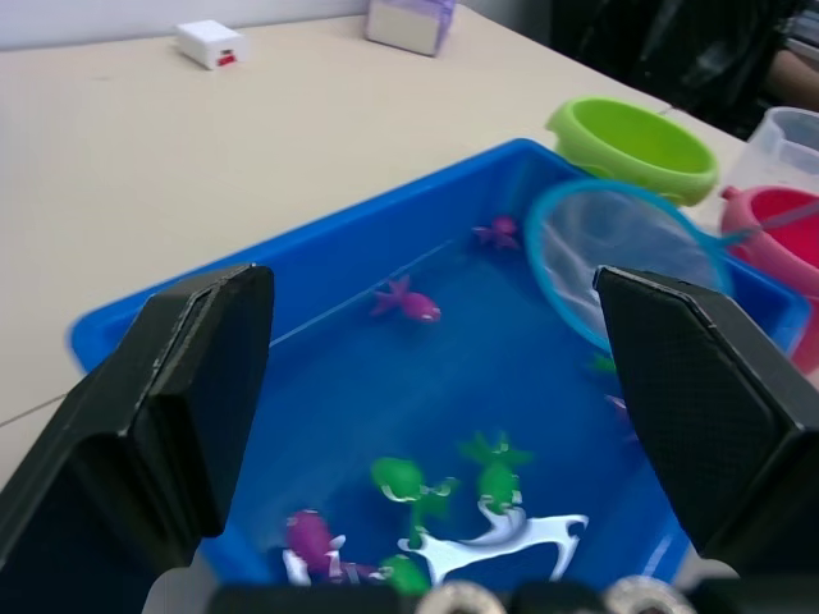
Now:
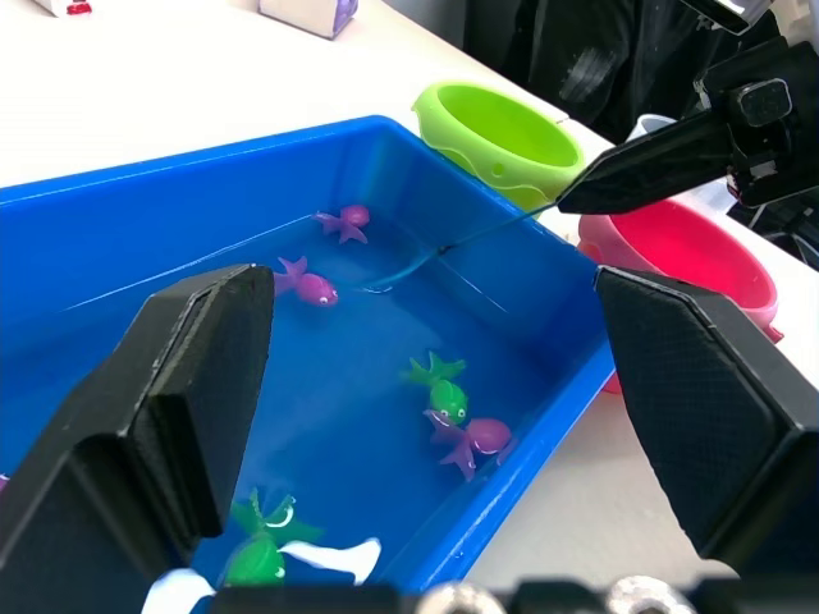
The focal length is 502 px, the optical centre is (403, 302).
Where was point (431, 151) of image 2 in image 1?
[573, 168]
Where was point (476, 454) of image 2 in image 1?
hidden
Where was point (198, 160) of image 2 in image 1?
[398, 197]
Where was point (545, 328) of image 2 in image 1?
hidden
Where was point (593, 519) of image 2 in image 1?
hidden
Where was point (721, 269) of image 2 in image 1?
out of view
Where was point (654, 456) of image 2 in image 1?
on the gripper
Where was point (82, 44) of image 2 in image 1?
[240, 91]
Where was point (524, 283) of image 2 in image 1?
hidden
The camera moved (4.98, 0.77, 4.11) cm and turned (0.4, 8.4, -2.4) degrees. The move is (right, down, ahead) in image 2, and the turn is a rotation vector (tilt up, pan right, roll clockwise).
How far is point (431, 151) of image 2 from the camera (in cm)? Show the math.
In image 1: (573, 168)
Lens distortion: small
Corrected for the turn = (573, 168) rotated by (-0.4, -8.4, 2.4) degrees = (499, 182)
Parallax in x = 499 - 431 = 68 px
Pixels from centre = 499 - 403 = 96 px
Depth = (focal length · move right - pixels from centre · move ahead) / parallax = (502 · 4.98 - 96 · 4.11) / 68 = (2499.96 - 394.56) / 68 = 2105.4 / 68 = 31.0 cm
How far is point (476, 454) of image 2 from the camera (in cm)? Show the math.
In image 1: hidden, so can't triangulate
Depth ≈ 22.2 cm
